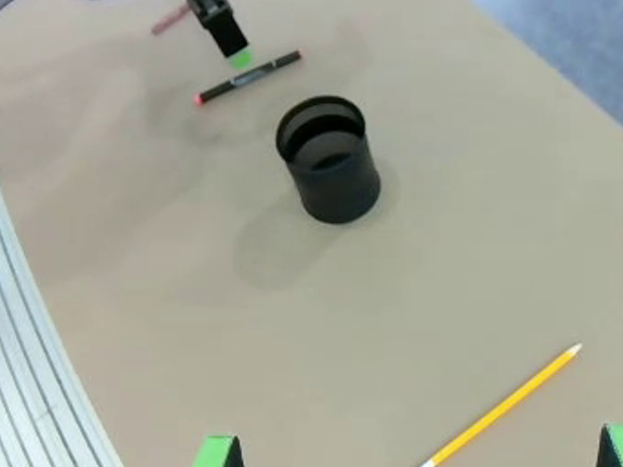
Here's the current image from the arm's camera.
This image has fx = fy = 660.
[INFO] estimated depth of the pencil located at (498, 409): 522 millimetres
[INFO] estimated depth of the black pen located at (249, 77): 757 millimetres
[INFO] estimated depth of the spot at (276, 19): 799 millimetres
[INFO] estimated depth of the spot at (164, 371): 621 millimetres
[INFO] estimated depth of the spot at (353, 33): 758 millimetres
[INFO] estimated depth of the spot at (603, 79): 1745 millimetres
